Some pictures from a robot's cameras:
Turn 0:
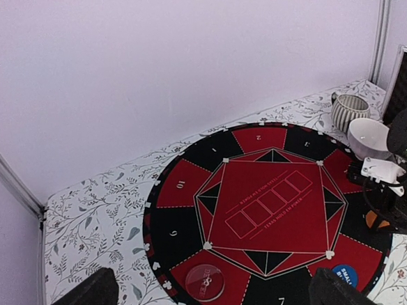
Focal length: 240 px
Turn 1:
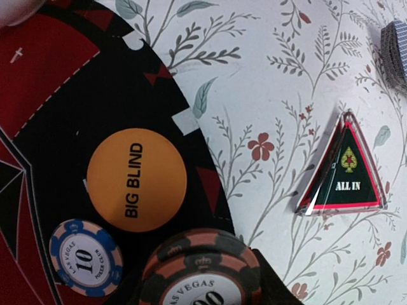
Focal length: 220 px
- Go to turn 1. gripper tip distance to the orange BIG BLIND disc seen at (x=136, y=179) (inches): 1.9
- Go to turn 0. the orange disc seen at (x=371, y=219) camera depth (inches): 14.1
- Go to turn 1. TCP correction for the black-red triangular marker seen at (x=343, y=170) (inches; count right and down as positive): [+3.1, -1.3]
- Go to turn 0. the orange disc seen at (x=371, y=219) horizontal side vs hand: right
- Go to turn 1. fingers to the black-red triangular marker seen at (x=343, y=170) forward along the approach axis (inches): 1.0
